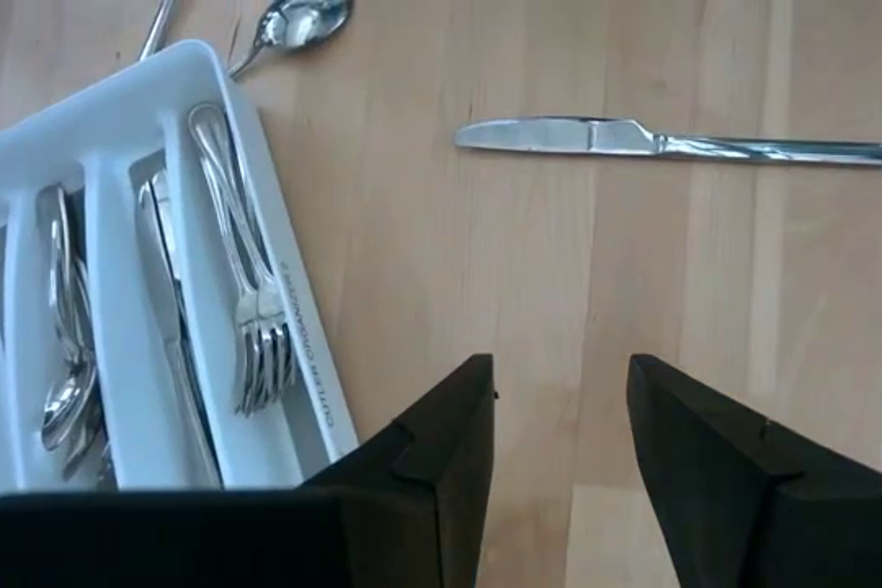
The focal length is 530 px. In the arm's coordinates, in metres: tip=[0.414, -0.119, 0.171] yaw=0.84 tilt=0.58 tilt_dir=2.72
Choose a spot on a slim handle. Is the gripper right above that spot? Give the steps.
Slim handle: at (704, 147)
Going straight down, the gripper lands at: (599, 391)
Gap right in the picture ≈ 0.059 m
Gap up in the picture ≈ 0.126 m
Picture right, in the arm's axes = (cos(yaw), sin(yaw)) = (cos(0.84), sin(0.84)) = (0.667, 0.745)
Picture up, in the arm's axes = (-sin(yaw), cos(yaw)) = (-0.745, 0.667)
Move = gap right × picture right + gap up × picture up = 0.059 × (0.667, 0.745) + 0.126 × (-0.745, 0.667) = (-0.055, 0.128) m
Target = tip + move = (0.414, -0.119) + (-0.055, 0.128) = (0.359, 0.009) m
Length of the move = √((-0.055)² + 0.128²) = 0.139 m
Lined up (within 0.02 m)? 0.139 ≥ 0.02, so no
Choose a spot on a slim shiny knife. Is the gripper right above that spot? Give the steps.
Slim shiny knife: at (570, 136)
Going straight down, the gripper lands at: (599, 391)
Gap right in the picture ≈ -0.011 m
Gap up in the picture ≈ 0.138 m
Picture right, in the arm's axes = (cos(yaw), sin(yaw)) = (cos(0.84), sin(0.84)) = (0.667, 0.745)
Picture up, in the arm's axes = (-sin(yaw), cos(yaw)) = (-0.745, 0.667)
Move = gap right × picture right + gap up × picture up = -0.011 × (0.667, 0.745) + 0.138 × (-0.745, 0.667) = (-0.110, 0.084) m
Target = tip + move = (0.414, -0.119) + (-0.110, 0.084) = (0.304, -0.035) m
Length of the move = √((-0.110)² + 0.084²) = 0.138 m
Lined up (within 0.02 m)? 0.138 ≥ 0.02, so no
